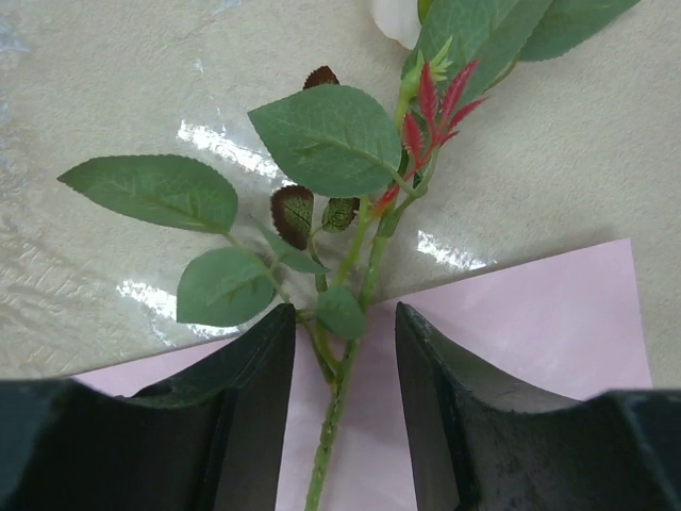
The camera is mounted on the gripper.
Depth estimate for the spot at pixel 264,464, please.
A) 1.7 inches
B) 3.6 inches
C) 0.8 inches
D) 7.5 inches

B) 3.6 inches

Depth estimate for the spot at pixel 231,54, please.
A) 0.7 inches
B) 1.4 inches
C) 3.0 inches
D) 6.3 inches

D) 6.3 inches

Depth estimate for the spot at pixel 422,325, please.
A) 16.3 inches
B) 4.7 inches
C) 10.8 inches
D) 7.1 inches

B) 4.7 inches

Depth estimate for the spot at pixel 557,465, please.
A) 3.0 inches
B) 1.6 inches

B) 1.6 inches

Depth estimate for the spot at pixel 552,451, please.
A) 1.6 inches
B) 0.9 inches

A) 1.6 inches

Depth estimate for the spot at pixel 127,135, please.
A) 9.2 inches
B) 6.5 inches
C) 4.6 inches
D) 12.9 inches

B) 6.5 inches

